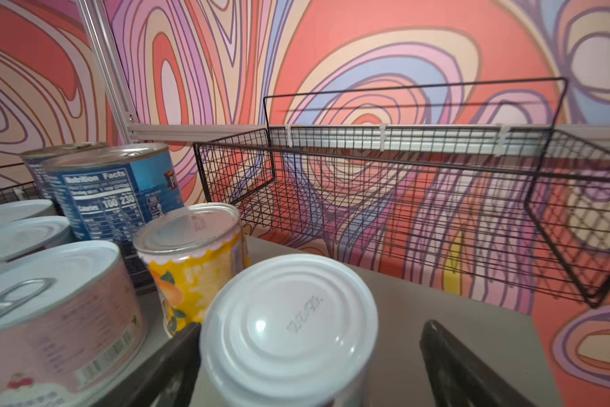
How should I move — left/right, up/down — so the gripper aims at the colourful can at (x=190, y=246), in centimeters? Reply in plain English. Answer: I'd say 6.6 cm left and 1.0 cm up.
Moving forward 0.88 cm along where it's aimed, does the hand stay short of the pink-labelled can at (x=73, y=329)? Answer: yes
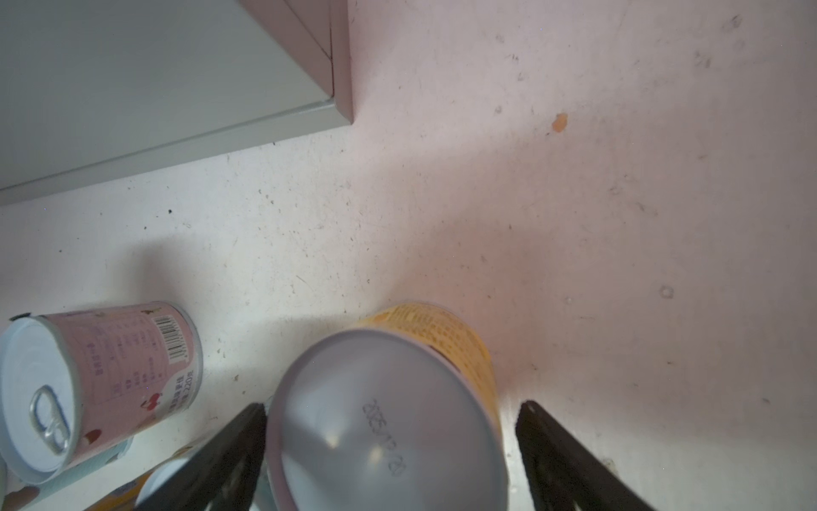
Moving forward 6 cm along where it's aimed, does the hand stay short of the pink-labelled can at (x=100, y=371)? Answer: no
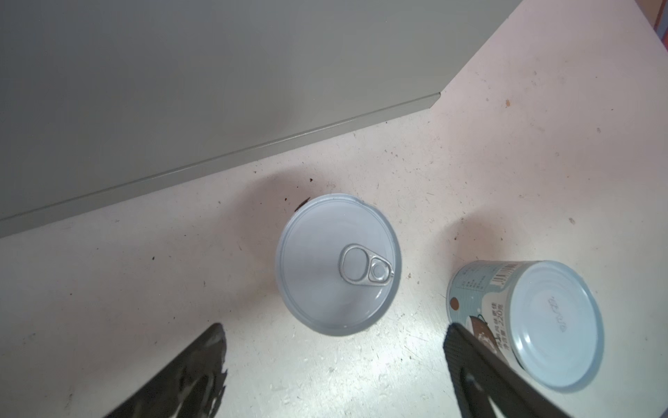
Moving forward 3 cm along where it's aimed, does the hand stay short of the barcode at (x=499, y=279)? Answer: yes
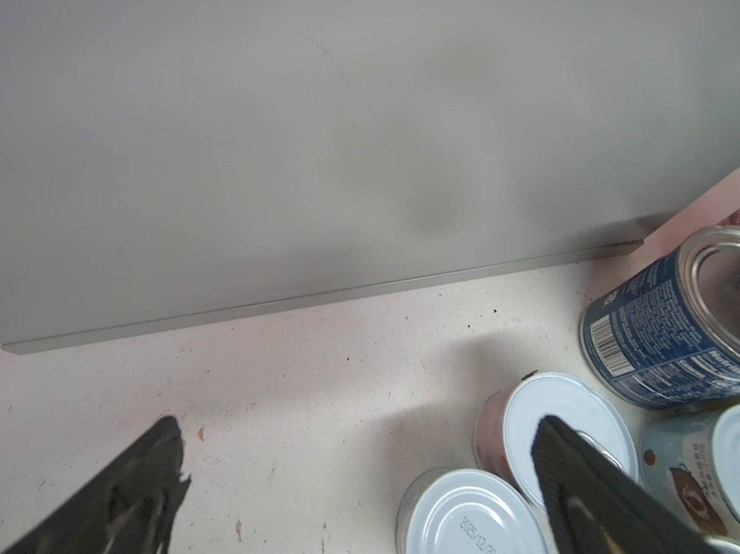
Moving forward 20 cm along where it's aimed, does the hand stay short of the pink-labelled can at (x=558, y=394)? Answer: no
